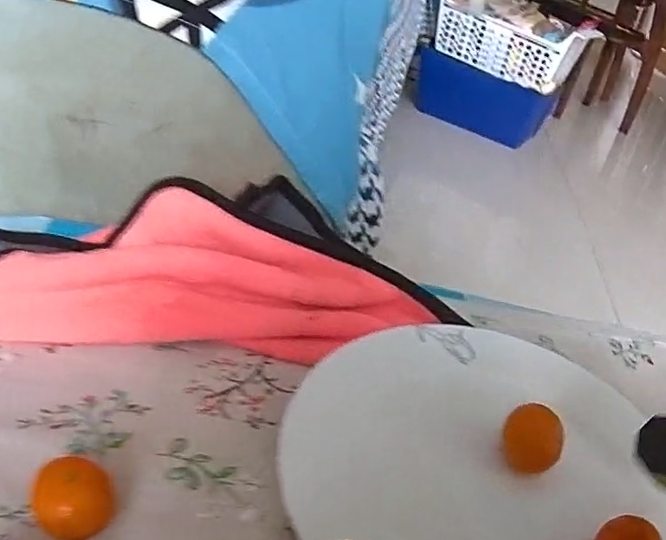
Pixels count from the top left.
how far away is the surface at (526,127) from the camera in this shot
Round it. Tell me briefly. About 67 inches from the camera.
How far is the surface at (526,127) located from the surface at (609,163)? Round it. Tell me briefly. Around 15 inches.
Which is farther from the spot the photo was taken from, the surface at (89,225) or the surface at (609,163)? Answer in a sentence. The surface at (609,163) is farther.
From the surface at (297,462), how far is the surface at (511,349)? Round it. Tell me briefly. ~6 inches
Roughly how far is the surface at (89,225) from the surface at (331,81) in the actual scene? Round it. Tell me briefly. Looks like 7 inches.
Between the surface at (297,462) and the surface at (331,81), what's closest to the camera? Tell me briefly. The surface at (297,462), it seems.
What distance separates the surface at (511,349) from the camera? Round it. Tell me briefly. Looks like 13 inches.
